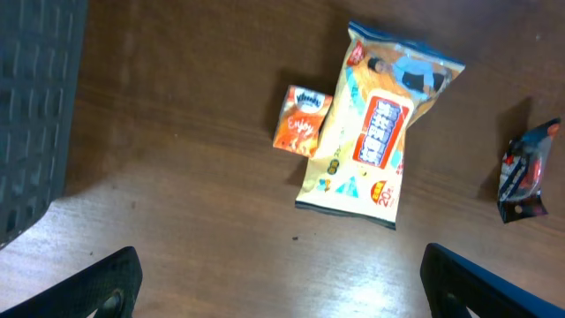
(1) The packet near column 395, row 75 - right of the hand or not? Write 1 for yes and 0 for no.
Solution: 1
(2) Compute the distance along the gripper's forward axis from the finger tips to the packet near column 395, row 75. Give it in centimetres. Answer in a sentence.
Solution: Along where the gripper points, the separation between its tips and the packet near column 395, row 75 is 24.6 centimetres.
